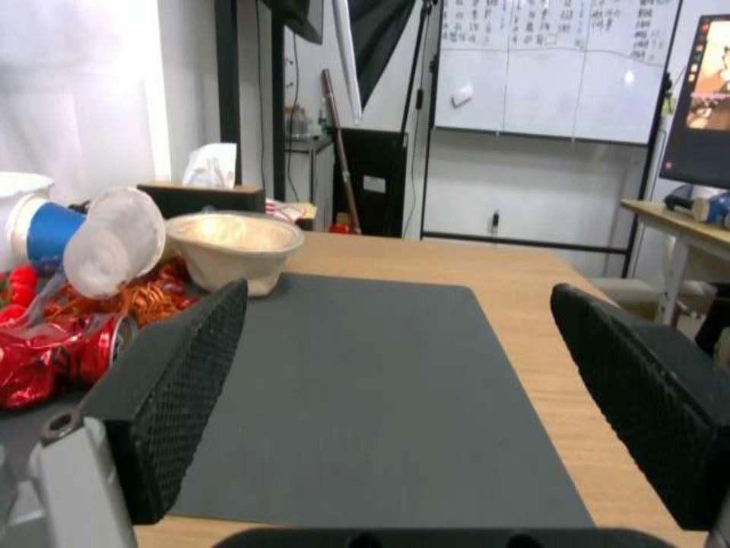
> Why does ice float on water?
Ice floats because it is less dense than liquid water.
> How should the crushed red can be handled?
Grip it gently but firmly, watching for sharp edges where the metal is crumpled.
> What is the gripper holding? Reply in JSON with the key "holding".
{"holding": null}
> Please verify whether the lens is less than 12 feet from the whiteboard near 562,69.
Yes.
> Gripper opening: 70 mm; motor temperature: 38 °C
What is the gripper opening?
The gripper opening is 70 mm.
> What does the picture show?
A robot gripper with black textured pads is open above a wooden table with a dark grey mat, with cups, a bowl and a crushed red can on the left and a whiteboard in the background.
